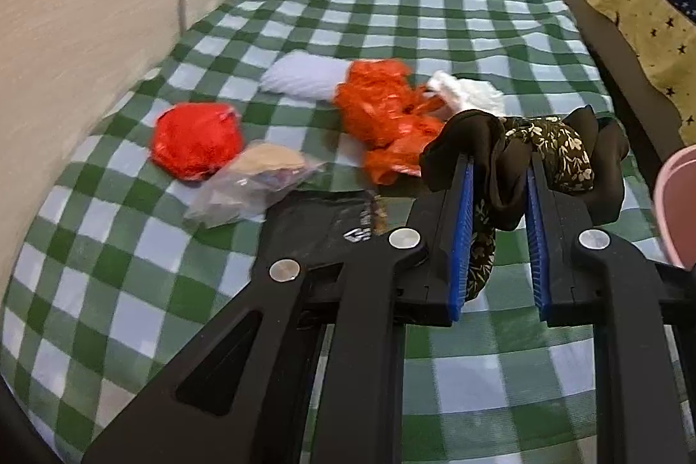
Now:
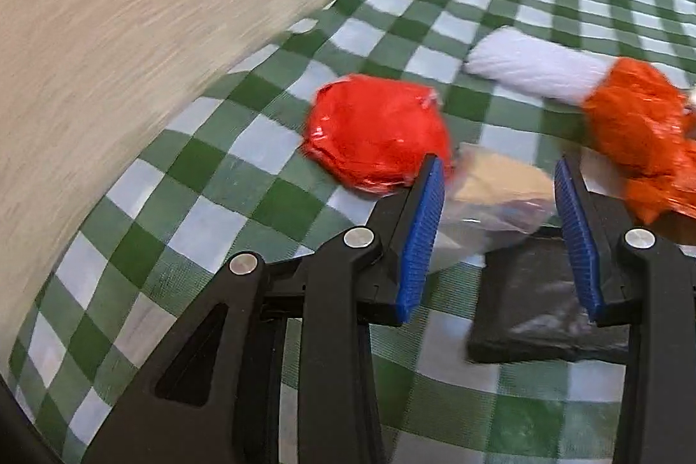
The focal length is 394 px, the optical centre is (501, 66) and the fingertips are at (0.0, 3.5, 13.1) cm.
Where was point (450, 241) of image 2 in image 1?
[227, 198]
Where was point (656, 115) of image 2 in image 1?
[373, 99]
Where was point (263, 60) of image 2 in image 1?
[125, 104]
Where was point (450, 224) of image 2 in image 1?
[223, 186]
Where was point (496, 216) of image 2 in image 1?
[256, 181]
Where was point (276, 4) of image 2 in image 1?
[133, 59]
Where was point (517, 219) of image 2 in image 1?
[272, 183]
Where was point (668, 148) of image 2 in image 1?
[387, 124]
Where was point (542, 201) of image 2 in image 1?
[289, 170]
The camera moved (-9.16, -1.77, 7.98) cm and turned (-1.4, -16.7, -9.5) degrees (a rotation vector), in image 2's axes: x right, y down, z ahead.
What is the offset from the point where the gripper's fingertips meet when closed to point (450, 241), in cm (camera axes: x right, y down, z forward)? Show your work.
Match in image 1: (227, 198)
Lens distortion: too large to triangulate
Estimated depth ≈ 14.3 cm
Right of the camera ≈ -2.0 cm
Down from the camera ≈ 6.9 cm
Offset = (right, down, depth) − fingertips = (-2.0, 6.9, 14.3) − (0.0, 3.5, 13.1) = (-2.0, 3.4, 1.2) cm
Between the fingers? no
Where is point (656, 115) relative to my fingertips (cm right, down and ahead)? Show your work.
Match in image 1: (373, 99)
Lens distortion: too large to triangulate
Estimated depth ≈ 19.1 cm
Right of the camera ≈ 8.0 cm
Down from the camera ≈ 2.5 cm
Offset = (right, down, depth) − fingertips = (8.0, 2.5, 19.1) − (0.0, 3.5, 13.1) = (8.0, -1.0, 6.0) cm
Between the fingers? no
